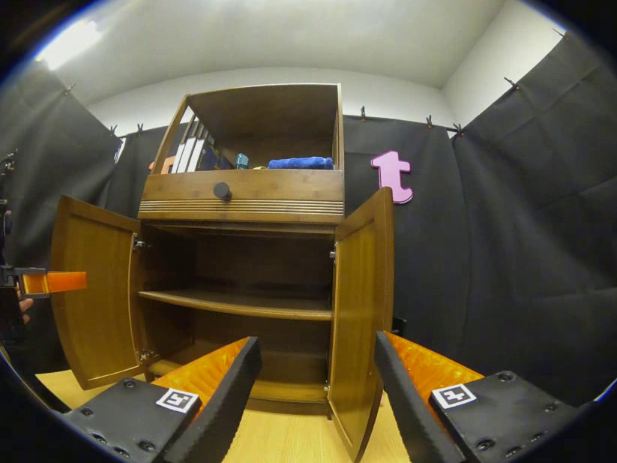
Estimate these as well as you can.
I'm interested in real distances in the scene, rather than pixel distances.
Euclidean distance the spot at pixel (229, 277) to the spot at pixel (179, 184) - 0.359 meters
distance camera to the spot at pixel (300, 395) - 0.424 meters
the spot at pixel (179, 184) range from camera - 0.516 meters
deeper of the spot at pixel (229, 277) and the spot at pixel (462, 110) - the spot at pixel (462, 110)
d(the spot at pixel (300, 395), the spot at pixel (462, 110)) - 2.165 meters
